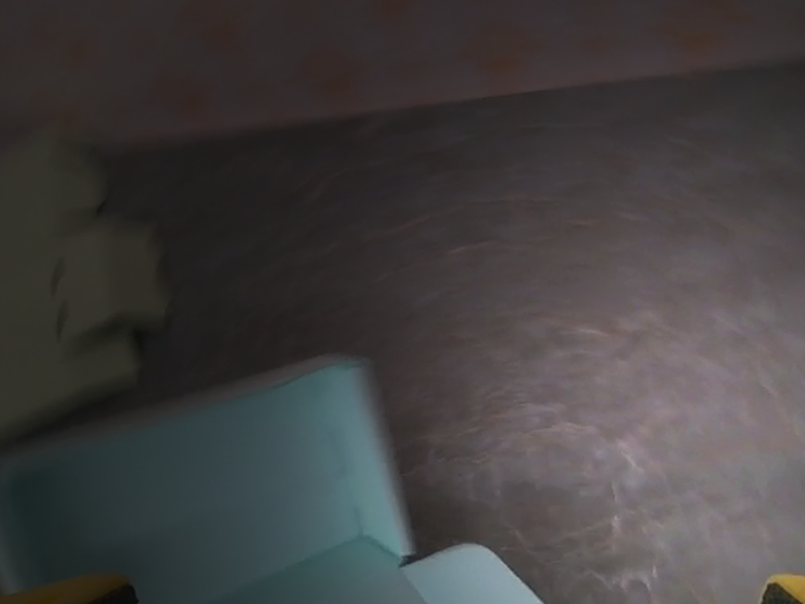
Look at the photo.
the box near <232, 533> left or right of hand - Left
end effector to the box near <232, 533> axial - 0.163 meters
